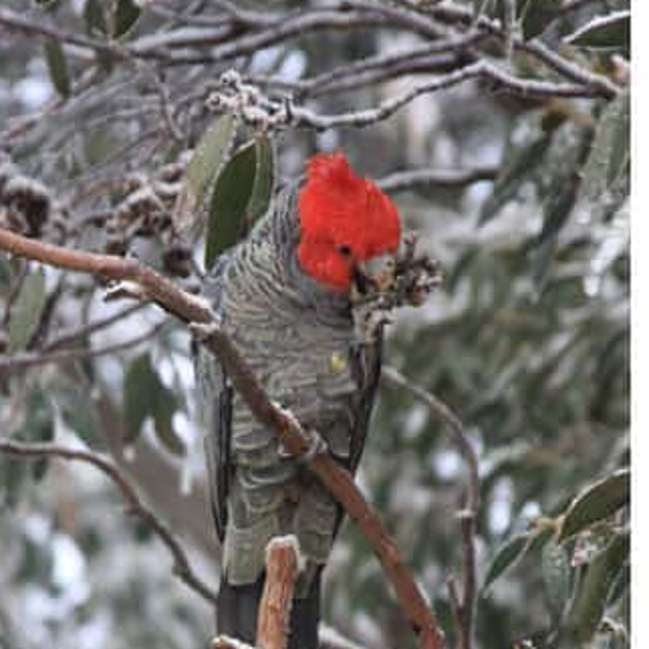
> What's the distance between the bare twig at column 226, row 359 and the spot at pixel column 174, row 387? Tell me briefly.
They're about 0.75 metres apart.
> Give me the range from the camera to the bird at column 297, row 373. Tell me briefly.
Roughly 1.82 metres.
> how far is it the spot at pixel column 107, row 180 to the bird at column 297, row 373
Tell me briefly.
About 0.21 metres, straight-line.
